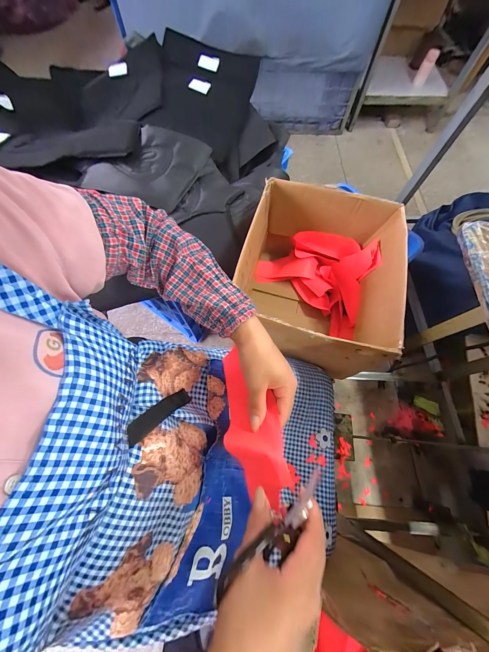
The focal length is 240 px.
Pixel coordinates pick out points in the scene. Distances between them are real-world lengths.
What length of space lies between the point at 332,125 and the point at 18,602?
2236 mm

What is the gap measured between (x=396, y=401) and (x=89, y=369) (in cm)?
108.1

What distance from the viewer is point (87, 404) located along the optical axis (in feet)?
0.66

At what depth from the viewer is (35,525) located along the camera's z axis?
16.3 centimetres

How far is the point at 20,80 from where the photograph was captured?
34.48 inches

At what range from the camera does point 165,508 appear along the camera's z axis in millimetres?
300

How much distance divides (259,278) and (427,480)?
2.941ft

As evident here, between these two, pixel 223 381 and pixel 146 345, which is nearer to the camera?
pixel 146 345

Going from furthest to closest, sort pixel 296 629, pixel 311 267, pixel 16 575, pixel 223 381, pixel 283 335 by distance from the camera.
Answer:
pixel 311 267 > pixel 283 335 > pixel 223 381 > pixel 296 629 > pixel 16 575

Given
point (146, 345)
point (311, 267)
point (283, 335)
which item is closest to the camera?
point (146, 345)

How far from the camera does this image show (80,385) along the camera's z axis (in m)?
0.20

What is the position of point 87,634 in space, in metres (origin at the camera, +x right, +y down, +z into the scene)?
(-0.179, 0.351, 0.277)

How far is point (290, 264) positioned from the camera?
0.77m

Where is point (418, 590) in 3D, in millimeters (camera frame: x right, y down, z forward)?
(307, 467, 430)

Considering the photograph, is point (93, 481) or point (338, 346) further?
point (338, 346)

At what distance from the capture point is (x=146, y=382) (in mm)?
333

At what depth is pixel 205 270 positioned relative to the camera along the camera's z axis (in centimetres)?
32.5

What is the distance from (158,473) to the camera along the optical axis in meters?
0.29

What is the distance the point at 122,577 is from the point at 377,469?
0.91m

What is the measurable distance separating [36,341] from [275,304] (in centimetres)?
66.7

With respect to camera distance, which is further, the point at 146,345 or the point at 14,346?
the point at 146,345

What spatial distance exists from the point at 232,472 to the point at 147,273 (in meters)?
0.37

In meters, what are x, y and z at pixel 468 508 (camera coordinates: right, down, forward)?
(0.690, 0.561, 0.750)
